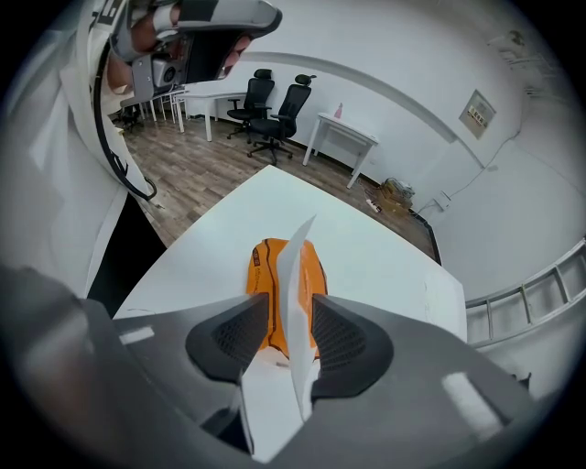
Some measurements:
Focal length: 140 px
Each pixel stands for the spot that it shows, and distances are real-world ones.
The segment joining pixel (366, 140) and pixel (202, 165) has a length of 1.9 m.
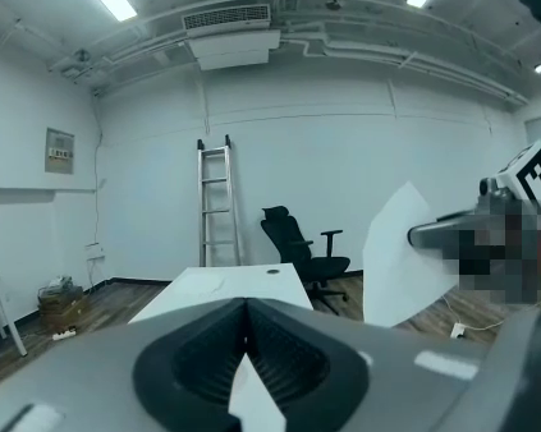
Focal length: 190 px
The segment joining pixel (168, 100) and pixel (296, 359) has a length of 2.7 m.
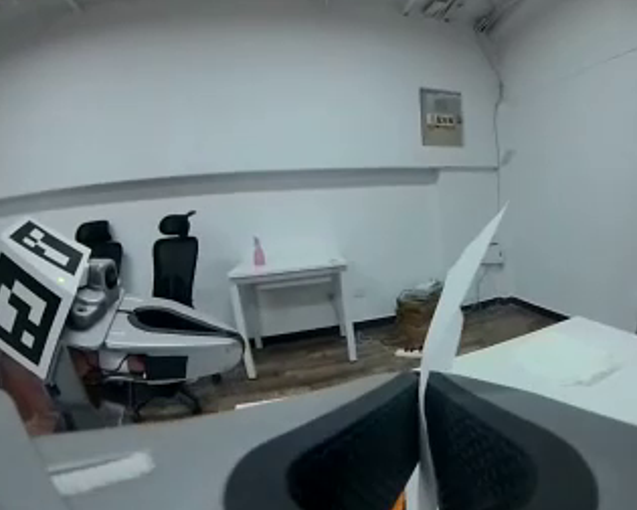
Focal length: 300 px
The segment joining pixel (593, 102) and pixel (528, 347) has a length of 1.9 m.
